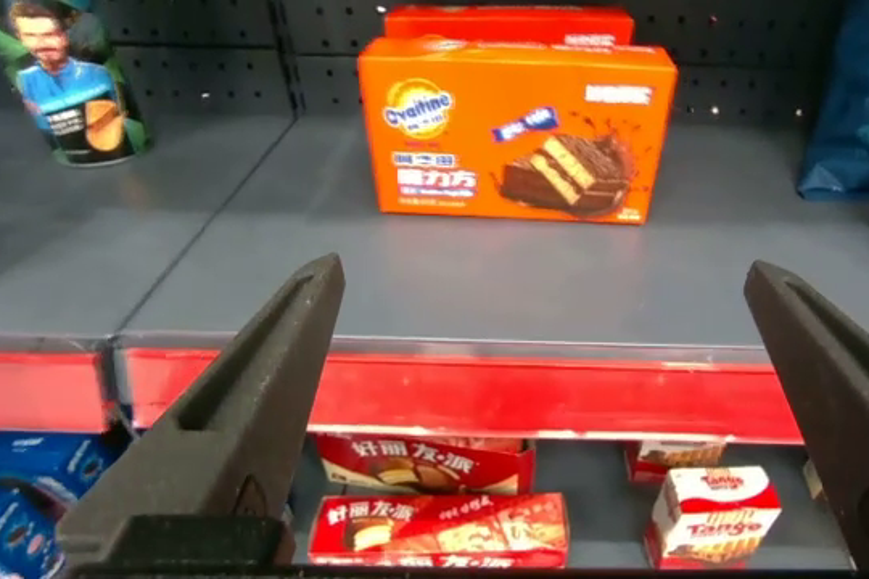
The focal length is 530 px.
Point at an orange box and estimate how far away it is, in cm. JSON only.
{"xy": [518, 127], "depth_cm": 33.4}
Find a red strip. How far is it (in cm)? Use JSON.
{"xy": [461, 396], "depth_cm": 26.8}
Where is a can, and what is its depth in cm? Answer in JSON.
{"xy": [65, 73], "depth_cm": 36.4}
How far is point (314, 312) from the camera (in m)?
0.103
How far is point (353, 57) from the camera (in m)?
0.465
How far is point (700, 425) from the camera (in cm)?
27.2
